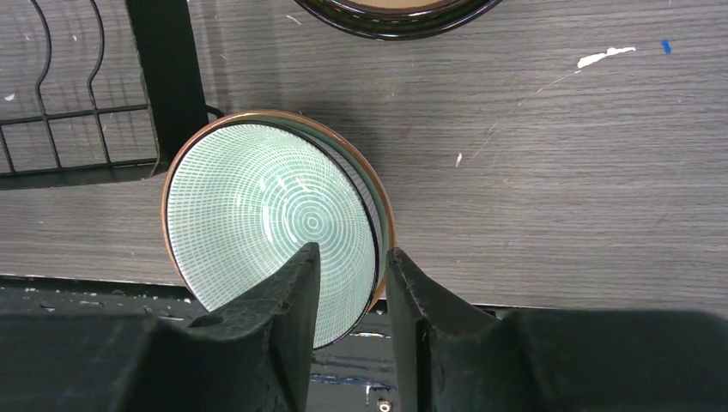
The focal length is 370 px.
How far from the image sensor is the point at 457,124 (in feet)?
0.697

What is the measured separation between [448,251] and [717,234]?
149 millimetres

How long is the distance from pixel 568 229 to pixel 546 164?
43 mm

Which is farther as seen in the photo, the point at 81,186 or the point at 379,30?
the point at 81,186

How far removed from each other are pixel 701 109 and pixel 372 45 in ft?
0.578

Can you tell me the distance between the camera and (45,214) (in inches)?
10.87

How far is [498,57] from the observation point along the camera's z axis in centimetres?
19.9

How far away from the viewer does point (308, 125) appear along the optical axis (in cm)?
15.7

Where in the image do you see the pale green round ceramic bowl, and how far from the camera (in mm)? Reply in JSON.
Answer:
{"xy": [266, 214], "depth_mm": 191}

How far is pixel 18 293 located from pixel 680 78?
0.480 metres

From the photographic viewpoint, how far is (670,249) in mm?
214

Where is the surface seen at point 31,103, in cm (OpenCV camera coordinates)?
(-22.4, -7.3, 25.0)

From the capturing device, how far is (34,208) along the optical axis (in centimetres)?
27.6

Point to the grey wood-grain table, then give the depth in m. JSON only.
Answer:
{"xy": [557, 172], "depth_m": 0.211}

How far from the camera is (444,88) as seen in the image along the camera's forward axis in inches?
8.17

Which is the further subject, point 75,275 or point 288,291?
point 75,275

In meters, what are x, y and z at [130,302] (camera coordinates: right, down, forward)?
(-0.179, 0.072, 0.288)

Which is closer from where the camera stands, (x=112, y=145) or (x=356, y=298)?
(x=356, y=298)

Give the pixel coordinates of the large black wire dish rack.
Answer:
(160,69)

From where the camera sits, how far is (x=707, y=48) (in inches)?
7.20
